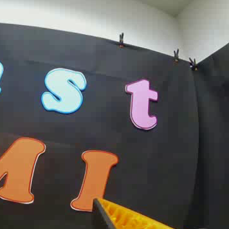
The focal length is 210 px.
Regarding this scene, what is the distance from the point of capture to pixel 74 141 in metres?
0.909

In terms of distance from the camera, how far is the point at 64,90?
3.260ft

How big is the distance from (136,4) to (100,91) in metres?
1.479

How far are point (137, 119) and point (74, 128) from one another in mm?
333

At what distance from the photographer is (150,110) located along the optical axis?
3.721 feet

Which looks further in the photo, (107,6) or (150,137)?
(107,6)

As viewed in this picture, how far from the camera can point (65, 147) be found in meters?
0.883

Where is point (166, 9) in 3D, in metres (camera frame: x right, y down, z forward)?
(0.701, -1.324, 2.102)

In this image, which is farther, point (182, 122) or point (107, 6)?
point (107, 6)

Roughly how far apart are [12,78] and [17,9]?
83.8 cm

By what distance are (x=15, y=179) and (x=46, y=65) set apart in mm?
664

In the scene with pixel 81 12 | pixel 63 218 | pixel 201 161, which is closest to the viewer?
pixel 63 218

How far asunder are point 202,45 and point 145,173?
1.490m

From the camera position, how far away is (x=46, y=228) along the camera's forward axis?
719mm

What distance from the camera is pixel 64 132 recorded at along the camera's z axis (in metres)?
0.910

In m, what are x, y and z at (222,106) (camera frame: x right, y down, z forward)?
(0.685, -0.054, 1.191)

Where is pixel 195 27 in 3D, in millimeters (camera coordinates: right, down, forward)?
(904, -962, 1889)

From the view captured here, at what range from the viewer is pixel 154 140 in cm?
106.7

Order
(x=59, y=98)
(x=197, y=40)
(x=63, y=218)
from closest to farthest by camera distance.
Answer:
(x=63, y=218), (x=59, y=98), (x=197, y=40)

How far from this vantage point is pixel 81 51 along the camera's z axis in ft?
3.777

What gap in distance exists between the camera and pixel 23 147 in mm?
812

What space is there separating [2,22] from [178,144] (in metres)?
1.340

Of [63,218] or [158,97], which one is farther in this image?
[158,97]
